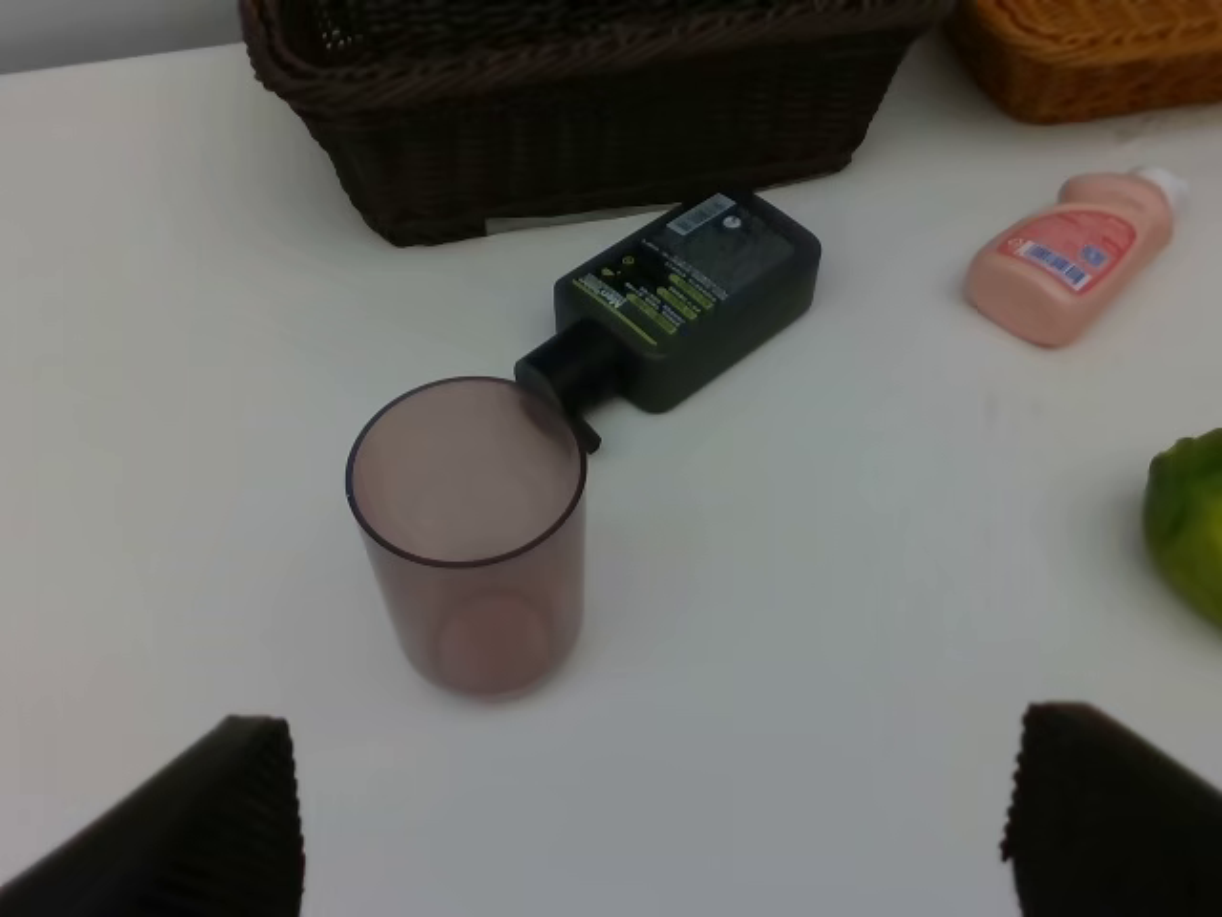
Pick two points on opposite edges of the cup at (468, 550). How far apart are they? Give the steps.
Real span ≈ 10.8 cm
Edges: (468, 377), (468, 696)
Span in the image = 696 − 377 = 319 px
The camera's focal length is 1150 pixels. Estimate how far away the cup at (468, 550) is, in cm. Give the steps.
Distance = focal length × real span ÷ span in the image = 1150 × 10.8 ÷ 319 = 38.9 cm
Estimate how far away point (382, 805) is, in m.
0.371
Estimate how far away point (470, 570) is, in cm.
31.4
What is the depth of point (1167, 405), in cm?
47.9
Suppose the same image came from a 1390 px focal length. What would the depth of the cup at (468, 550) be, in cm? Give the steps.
Distance = focal length × real span ÷ span in the image = 1390 × 10.8 ÷ 319 = 47.1 cm
